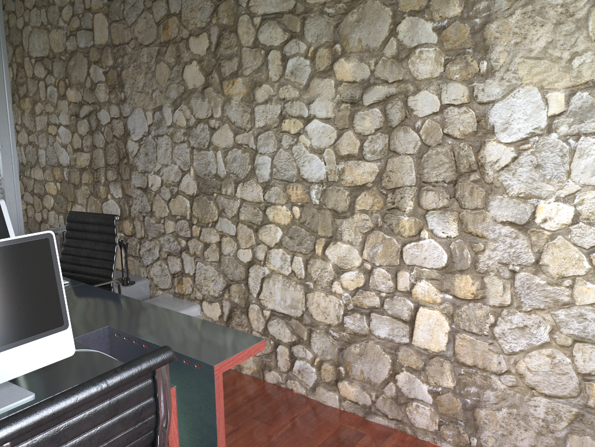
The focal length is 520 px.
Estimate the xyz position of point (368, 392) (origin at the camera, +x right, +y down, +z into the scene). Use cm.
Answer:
(37, 88, 275)

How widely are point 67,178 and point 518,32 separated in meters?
3.58

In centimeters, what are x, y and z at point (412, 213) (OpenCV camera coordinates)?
(54, -5, 242)

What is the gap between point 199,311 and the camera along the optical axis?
3.45m

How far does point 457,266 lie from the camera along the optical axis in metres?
2.33

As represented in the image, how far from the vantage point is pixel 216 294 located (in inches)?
132

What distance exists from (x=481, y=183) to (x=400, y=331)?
83 cm

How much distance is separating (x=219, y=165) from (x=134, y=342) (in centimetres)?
136

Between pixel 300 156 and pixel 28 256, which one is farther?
pixel 300 156

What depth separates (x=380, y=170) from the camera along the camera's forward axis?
8.17ft

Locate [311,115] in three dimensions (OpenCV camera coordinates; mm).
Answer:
(71, -561, 2666)

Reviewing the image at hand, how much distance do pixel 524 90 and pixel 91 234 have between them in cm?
253

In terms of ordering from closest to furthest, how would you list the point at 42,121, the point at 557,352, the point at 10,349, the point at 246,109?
1. the point at 10,349
2. the point at 557,352
3. the point at 246,109
4. the point at 42,121

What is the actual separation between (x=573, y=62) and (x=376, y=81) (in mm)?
830

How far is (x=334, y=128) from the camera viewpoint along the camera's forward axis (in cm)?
260

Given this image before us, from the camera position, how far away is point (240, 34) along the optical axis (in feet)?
9.38

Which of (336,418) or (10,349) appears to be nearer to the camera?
(10,349)

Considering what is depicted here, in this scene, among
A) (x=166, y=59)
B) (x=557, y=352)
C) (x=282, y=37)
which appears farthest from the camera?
(x=166, y=59)

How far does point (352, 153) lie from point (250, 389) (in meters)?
1.53

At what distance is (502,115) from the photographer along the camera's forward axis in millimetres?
2100

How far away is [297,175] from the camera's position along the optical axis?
2799 mm

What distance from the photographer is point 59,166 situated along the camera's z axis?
4.28 meters

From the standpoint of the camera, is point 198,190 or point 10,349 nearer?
point 10,349
